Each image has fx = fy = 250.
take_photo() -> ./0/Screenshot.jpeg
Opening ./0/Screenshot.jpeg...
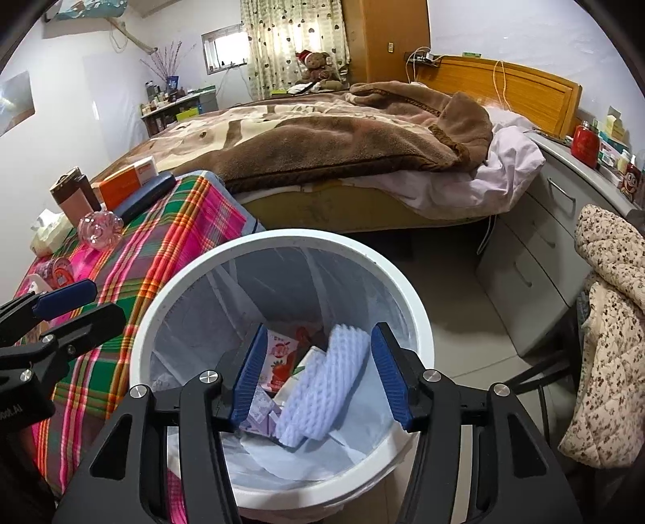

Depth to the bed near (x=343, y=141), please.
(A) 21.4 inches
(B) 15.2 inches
(A) 21.4 inches
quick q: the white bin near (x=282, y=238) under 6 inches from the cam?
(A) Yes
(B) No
(B) No
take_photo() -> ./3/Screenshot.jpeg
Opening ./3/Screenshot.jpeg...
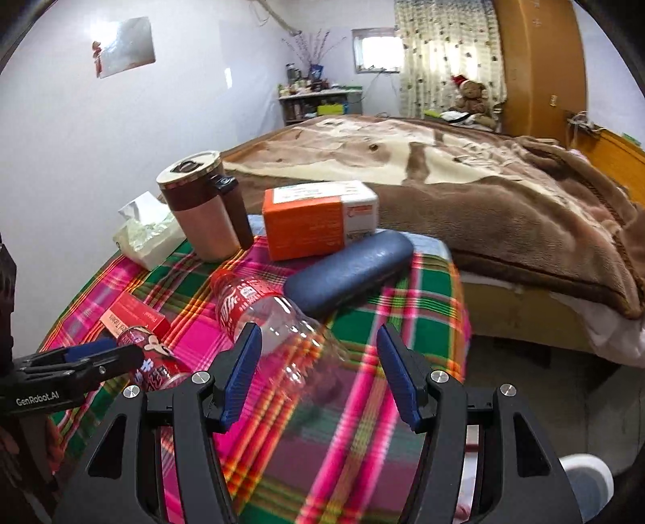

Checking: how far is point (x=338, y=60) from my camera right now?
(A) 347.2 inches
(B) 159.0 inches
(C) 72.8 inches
(C) 72.8 inches
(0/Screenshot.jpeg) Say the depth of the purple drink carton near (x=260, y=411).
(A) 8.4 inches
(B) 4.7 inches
(A) 8.4 inches
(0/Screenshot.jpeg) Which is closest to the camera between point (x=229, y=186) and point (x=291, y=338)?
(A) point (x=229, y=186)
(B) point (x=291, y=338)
(B) point (x=291, y=338)
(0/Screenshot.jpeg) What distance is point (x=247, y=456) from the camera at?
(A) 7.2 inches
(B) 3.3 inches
(A) 7.2 inches
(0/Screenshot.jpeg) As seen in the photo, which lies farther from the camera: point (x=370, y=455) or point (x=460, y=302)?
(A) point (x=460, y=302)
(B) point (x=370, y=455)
(A) point (x=460, y=302)
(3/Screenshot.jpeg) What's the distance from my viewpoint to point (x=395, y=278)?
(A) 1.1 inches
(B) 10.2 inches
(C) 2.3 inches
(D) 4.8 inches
(B) 10.2 inches
